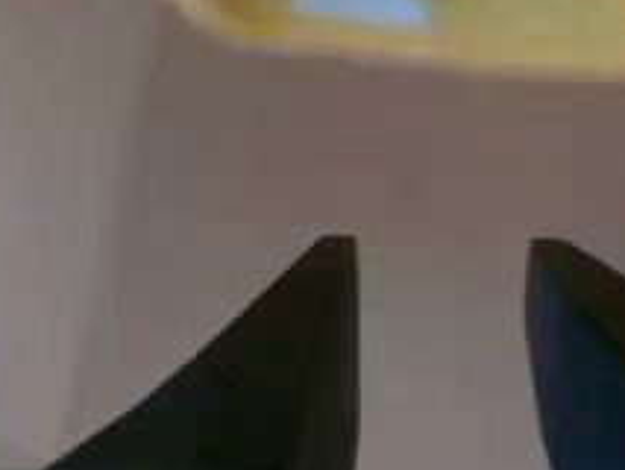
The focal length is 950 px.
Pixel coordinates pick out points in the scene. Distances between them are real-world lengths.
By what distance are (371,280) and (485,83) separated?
34 mm

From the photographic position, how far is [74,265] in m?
0.16

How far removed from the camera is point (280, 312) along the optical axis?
8.7 cm

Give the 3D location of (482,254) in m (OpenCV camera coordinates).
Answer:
(0.025, 0.003, 0.139)

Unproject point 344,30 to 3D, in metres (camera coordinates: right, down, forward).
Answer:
(0.005, -0.029, 0.133)

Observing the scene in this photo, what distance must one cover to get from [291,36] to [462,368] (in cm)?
5.5

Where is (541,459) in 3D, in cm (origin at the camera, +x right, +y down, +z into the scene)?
(3.4, 3.3, 14.4)

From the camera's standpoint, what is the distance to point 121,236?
0.502ft

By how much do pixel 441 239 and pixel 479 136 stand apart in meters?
0.02

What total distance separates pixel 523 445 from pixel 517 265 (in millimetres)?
28

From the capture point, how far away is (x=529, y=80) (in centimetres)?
13.1

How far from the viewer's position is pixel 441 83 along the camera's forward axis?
13.4 centimetres

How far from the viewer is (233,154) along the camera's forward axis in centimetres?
14.5

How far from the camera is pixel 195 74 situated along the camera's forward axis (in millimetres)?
143

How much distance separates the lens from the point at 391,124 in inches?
5.41

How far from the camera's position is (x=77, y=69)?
0.485ft

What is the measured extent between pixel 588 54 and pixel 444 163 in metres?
0.03

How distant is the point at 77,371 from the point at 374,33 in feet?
0.25
